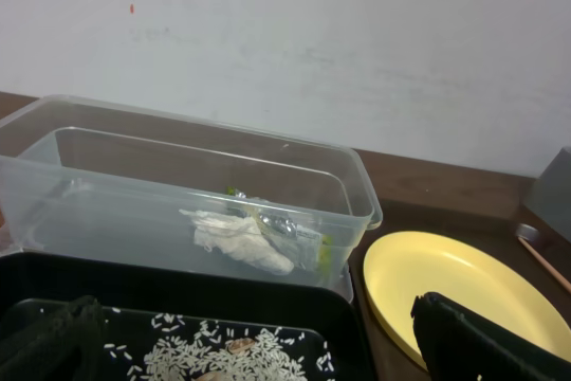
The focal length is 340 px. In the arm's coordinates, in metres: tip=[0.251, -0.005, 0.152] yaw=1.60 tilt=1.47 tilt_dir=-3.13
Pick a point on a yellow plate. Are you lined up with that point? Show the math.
Yellow plate: at (418, 262)
Where the gripper would land if lowered vertically: below the image
Offset right in the image ≈ 0.203 m
Offset up in the image ≈ 0.209 m
Image right, in the arm's axes = (cos(yaw), sin(yaw)) = (cos(1.60), sin(1.60)) = (-0.029, 1.000)
Image up, in the arm's axes = (-sin(yaw), cos(yaw)) = (-1.000, -0.029)
Move = offset right × image right + offset up × image up = 0.203 × (-0.029, 1.000) + 0.209 × (-1.000, -0.029) = (-0.215, 0.197) m
Target = tip + move = (0.251, -0.005) + (-0.215, 0.197) = (0.036, 0.192) m
Distance to move = √((-0.215)² + 0.197²) = 0.292 m
Lined up (within 0.02 m)? 0.292 ≥ 0.02, so no
